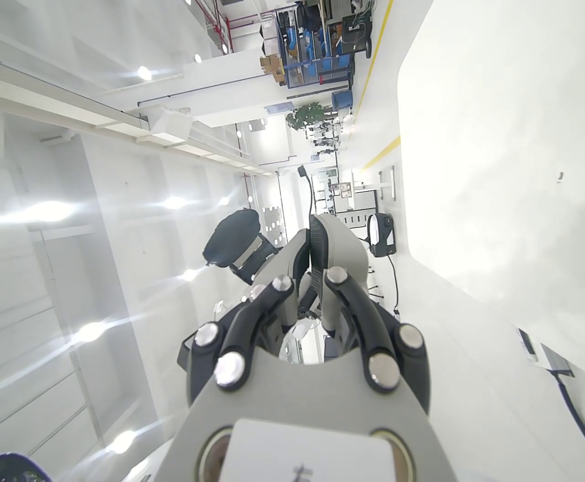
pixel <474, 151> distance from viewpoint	0.34 m
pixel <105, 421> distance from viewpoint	3.19 m
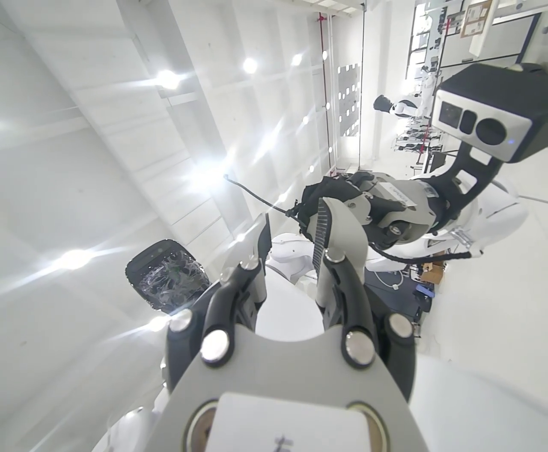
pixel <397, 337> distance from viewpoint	0.06 m
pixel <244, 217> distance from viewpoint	6.26 m
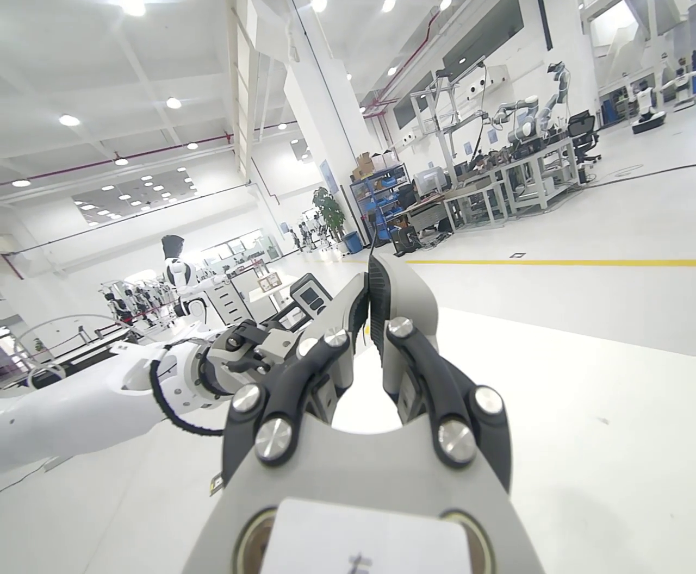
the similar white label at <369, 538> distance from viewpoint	0.05 m
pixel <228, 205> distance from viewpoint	6.52 m
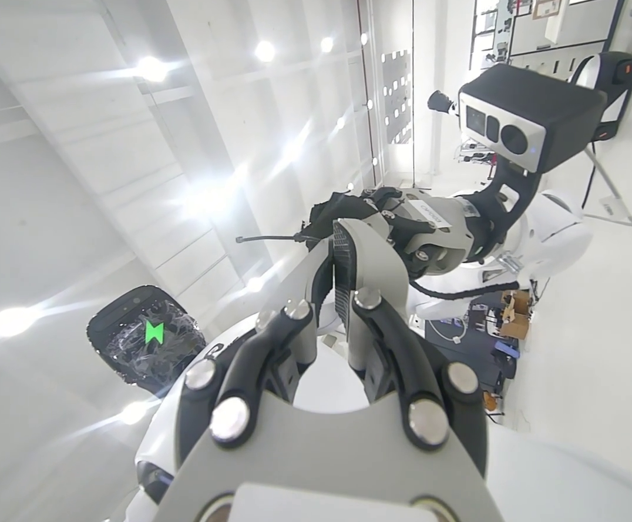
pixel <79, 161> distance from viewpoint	3.78 m
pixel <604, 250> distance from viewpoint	1.99 m
